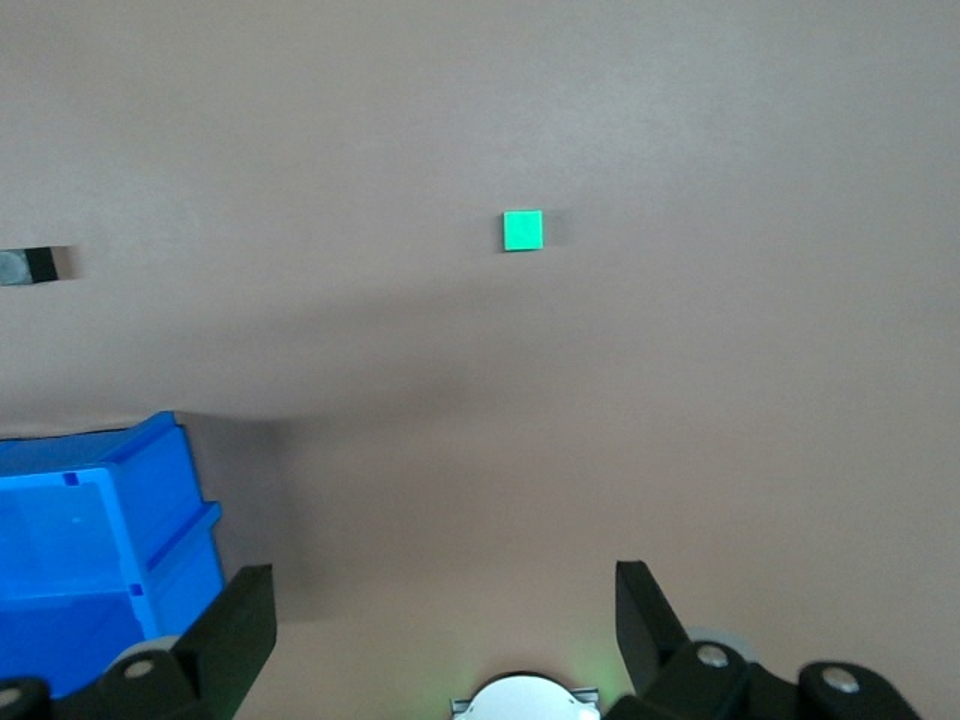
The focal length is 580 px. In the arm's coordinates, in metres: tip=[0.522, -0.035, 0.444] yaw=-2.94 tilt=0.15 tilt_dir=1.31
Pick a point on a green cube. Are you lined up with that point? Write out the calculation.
Green cube: pixel (521, 224)
Where the gripper would land: (498, 310)
Offset right in the image ≈ 0.022 m
Offset up in the image ≈ 0.087 m
Image right, in the arm's axes = (cos(yaw), sin(yaw)) = (cos(-2.94), sin(-2.94)) = (-0.980, -0.200)
Image up, in the arm's axes = (-sin(yaw), cos(yaw)) = (0.200, -0.980)
Move = offset right × image right + offset up × image up = 0.022 × (-0.980, -0.200) + 0.087 × (0.200, -0.980) = (-0.004, -0.090) m
Goal = tip + move = (0.522, -0.035) + (-0.004, -0.090) = (0.518, -0.125) m
Length of the move = √((-0.004)² + (-0.090)²) = 0.090 m
Lined up (within 0.02 m)? 0.090 ≥ 0.02, so no
